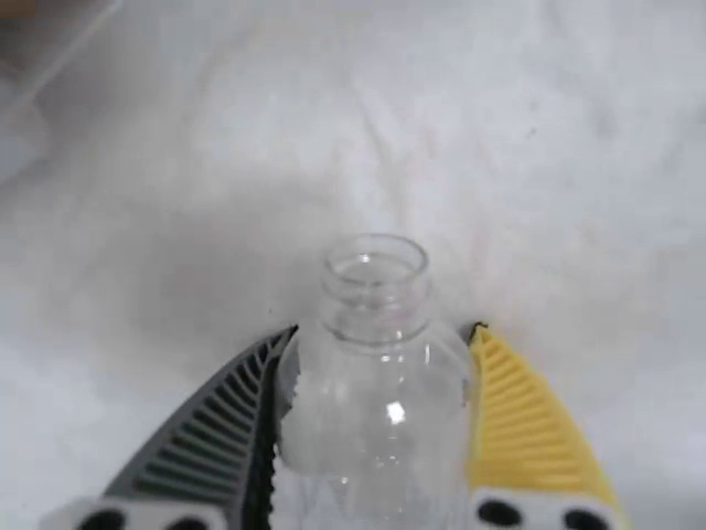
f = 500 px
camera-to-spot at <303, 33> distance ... 102 millimetres
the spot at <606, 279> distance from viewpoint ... 126 millimetres
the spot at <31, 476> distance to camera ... 164 millimetres
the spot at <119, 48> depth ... 104 millimetres
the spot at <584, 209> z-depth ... 117 millimetres
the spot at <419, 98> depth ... 107 millimetres
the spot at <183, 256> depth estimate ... 127 millimetres
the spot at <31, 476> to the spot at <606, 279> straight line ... 186 millimetres
